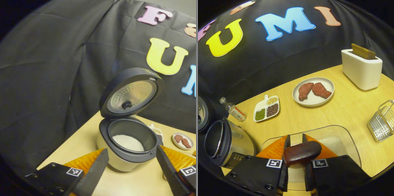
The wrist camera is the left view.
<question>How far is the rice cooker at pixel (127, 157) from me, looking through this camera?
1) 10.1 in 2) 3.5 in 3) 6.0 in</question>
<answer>1)</answer>
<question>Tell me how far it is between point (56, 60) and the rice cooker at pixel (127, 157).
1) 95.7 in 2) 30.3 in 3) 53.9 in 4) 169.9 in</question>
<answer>2)</answer>
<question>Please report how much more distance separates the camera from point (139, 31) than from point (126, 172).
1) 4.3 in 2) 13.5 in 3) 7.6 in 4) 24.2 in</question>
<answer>2)</answer>
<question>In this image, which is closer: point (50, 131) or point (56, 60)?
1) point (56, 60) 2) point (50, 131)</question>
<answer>1)</answer>
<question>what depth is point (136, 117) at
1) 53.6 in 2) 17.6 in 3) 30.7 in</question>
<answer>3)</answer>
